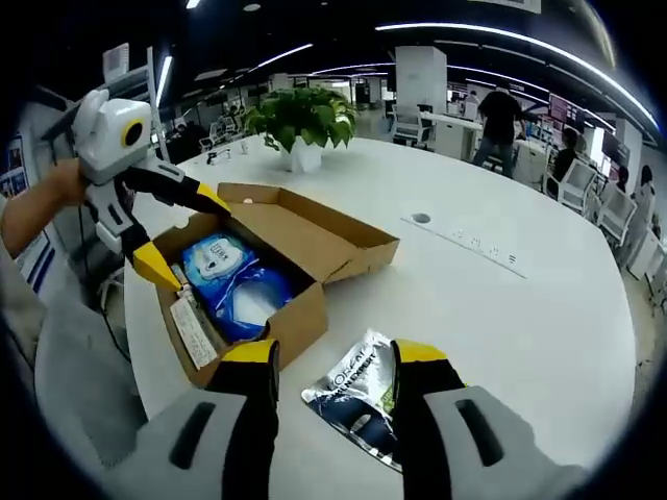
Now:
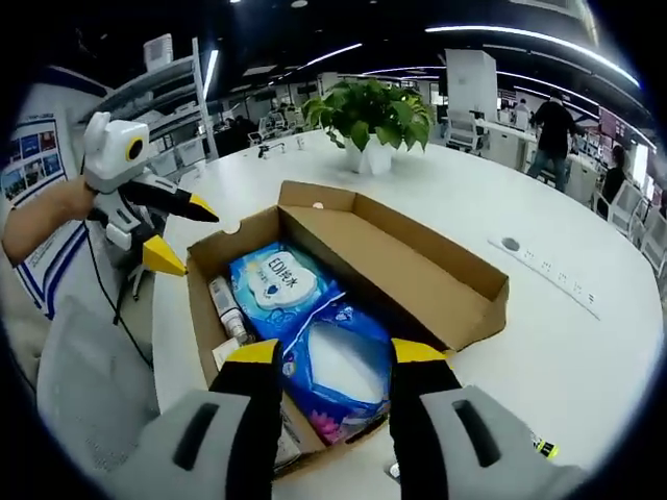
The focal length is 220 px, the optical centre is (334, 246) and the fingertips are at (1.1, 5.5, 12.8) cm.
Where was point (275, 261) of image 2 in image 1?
[215, 246]
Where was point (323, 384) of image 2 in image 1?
[239, 319]
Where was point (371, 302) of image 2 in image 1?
[276, 263]
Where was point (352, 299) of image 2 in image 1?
[265, 263]
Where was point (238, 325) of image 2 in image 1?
[189, 295]
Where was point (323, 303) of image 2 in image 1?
[243, 267]
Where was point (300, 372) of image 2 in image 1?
[226, 313]
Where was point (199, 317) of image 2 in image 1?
[161, 286]
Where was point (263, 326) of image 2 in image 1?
[206, 290]
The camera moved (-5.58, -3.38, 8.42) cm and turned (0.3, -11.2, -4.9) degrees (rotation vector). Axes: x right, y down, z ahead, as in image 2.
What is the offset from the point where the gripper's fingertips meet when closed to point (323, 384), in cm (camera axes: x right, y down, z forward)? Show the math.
Same point in image 1: (239, 319)
Lens distortion: too large to triangulate
Depth by eye ≈ 14.2 cm
Right of the camera ≈ -0.8 cm
Down from the camera ≈ 10.5 cm
Offset = (right, down, depth) - fingertips = (-0.8, 10.5, 14.2) - (1.1, 5.5, 12.8) = (-1.9, 5.0, 1.4) cm
Between the fingers? no
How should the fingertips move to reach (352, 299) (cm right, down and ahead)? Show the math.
Same point in image 1: (265, 263)
Lens distortion: too large to triangulate
Depth by eye ≈ 21.1 cm
Right of the camera = (x - centre x) × depth / focal length = (352 - 334) × 21.1 / 220 = 1.7 cm
Down from the camera = (y - centre y) × depth / focal length = (299 - 246) × 21.1 / 220 = 5.1 cm
Offset = (right, down, depth) - fingertips = (1.7, 5.1, 21.1) - (1.1, 5.5, 12.8) = (0.6, -0.4, 8.3) cm
Between the fingers? no
